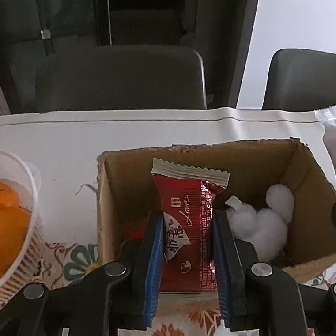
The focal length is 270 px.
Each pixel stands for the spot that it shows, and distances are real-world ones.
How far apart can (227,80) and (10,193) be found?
4.653ft

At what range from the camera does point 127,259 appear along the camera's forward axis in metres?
0.091

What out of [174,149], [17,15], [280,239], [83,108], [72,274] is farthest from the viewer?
[17,15]

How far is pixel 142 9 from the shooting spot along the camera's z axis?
9.011 feet

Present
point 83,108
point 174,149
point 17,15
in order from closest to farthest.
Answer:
point 174,149
point 83,108
point 17,15

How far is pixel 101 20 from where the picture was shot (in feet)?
3.991

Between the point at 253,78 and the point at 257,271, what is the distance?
59.88 inches

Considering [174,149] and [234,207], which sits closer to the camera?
[174,149]

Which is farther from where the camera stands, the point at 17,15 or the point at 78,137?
the point at 17,15

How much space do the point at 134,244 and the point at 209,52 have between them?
162.7 cm

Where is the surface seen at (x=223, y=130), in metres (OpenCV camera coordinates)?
(0.109, -0.074, 0.525)

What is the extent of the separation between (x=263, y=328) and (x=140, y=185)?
262 millimetres

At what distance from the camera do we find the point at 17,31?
1217mm

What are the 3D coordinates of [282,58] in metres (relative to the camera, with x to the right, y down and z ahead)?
(0.265, -0.253, 0.557)

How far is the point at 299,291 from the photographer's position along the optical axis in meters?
0.066

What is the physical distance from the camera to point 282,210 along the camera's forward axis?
12.53 inches

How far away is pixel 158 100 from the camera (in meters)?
0.554

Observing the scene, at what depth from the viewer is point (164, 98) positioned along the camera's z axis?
0.553 m

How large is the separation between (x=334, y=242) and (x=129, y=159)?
23.5cm

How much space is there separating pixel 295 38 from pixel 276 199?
1277mm

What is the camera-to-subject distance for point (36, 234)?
0.320 m

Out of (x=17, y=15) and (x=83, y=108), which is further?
(x=17, y=15)

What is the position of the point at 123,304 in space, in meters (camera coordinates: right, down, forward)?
(-0.014, 0.040, 0.072)
